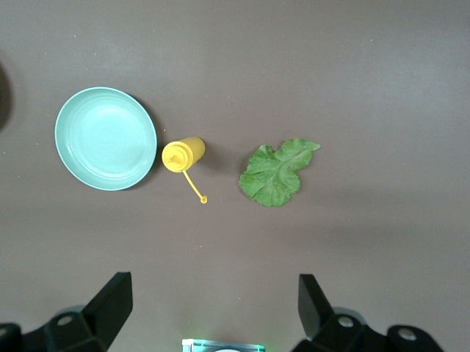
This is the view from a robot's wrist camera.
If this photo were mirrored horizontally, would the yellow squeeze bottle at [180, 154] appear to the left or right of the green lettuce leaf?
right

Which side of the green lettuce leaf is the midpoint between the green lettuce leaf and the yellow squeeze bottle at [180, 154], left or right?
left

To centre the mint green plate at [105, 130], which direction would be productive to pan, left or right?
left

